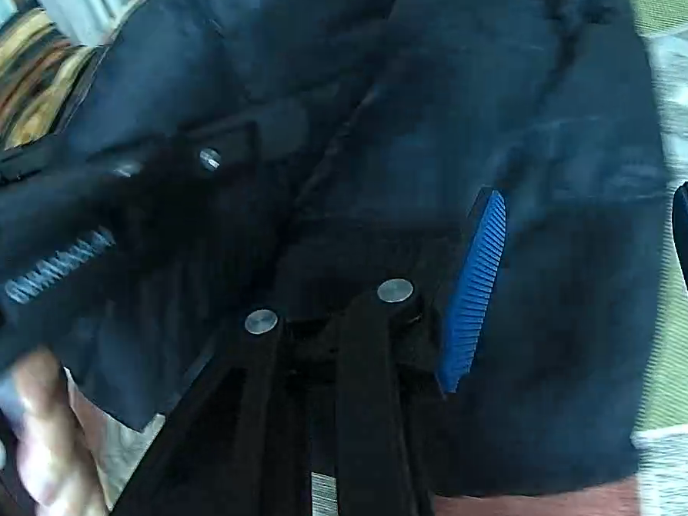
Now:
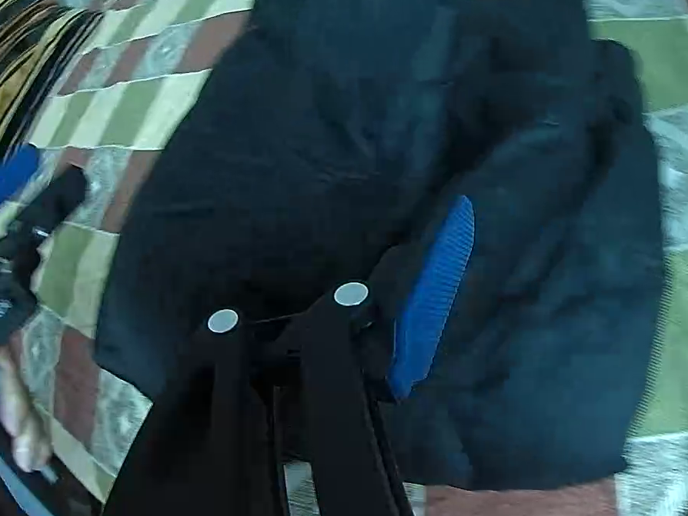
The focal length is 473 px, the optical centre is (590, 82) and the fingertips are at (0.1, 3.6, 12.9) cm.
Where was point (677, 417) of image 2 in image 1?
out of view
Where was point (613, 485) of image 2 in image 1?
[636, 491]
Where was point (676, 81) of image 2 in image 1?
out of view
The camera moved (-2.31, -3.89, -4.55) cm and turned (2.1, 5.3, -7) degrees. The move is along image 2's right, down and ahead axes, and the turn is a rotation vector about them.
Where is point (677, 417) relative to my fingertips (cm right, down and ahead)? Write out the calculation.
Same point in image 1: out of view, so can't triangulate
Estimated depth ≈ 18.9 cm
Right of the camera ≈ 4.4 cm
Down from the camera ≈ 16.7 cm
Offset = (right, down, depth) - fingertips = (4.4, 16.7, 18.9) - (0.1, 3.6, 12.9) = (4.3, 13.1, 6.0) cm
Would the fingertips close on that exact spot? no
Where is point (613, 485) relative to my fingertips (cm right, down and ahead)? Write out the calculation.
Same point in image 1: (636, 491)
Lens distortion: too large to triangulate
Estimated depth ≈ 16.5 cm
Right of the camera ≈ 1.1 cm
Down from the camera ≈ 19.4 cm
Offset = (right, down, depth) - fingertips = (1.1, 19.4, 16.5) - (0.1, 3.6, 12.9) = (1.0, 15.8, 3.6) cm
Would the fingertips close on that exact spot? no
